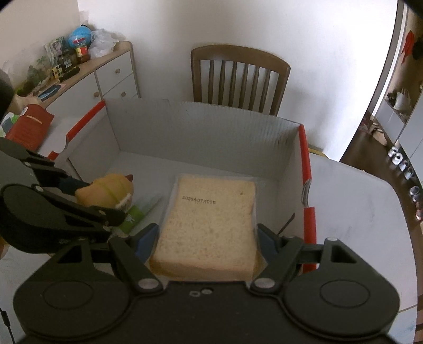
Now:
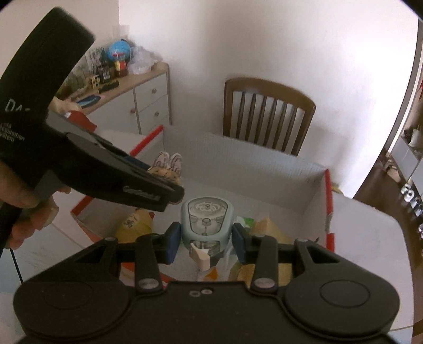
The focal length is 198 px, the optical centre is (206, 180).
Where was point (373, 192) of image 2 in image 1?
[359, 156]
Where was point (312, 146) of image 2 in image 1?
[290, 111]
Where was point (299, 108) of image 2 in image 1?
[272, 71]
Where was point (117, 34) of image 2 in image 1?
[77, 20]
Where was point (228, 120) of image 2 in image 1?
[198, 91]
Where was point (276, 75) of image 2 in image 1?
[245, 39]
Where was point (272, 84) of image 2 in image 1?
[242, 49]
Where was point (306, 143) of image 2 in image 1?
[283, 107]
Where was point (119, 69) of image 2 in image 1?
[80, 55]
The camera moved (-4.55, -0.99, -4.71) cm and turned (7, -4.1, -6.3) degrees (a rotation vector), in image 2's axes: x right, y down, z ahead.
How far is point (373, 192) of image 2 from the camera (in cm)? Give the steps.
Same point in image 1: (359, 156)
Lens distortion: too large to triangulate
Estimated depth ≈ 143.6 cm
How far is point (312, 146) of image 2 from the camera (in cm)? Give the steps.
Same point in image 1: (290, 111)
Lens distortion: too large to triangulate
Estimated depth ≈ 96.5 cm
